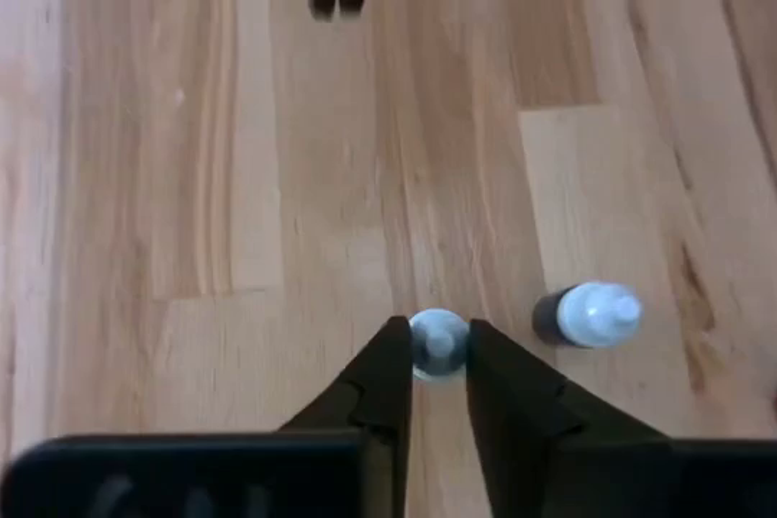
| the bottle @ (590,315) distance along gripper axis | 0.009 meters. |
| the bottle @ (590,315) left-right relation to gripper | Right. |
